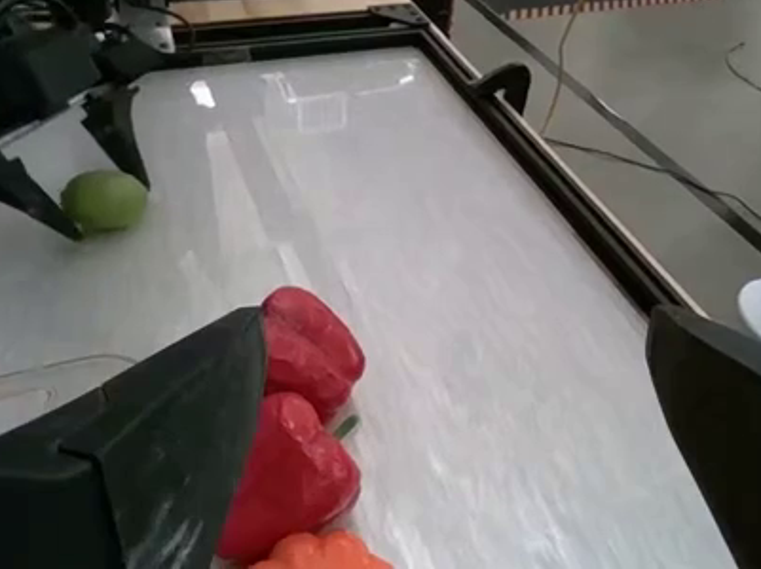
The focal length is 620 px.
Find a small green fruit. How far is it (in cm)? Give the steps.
Position in the image: (103, 198)
Edge pixels: (104, 171), (104, 230)
Apparent size = 230 - 171 = 59 px
Real size ~ 4.5 cm
Distance = focal length * real size / apparent size = 620 * 4.5 / 59 = 47.3 cm
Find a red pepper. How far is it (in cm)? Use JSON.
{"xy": [298, 490], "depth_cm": 28.0}
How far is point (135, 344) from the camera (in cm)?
40.9
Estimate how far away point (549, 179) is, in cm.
57.2
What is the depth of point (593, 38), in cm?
326.6
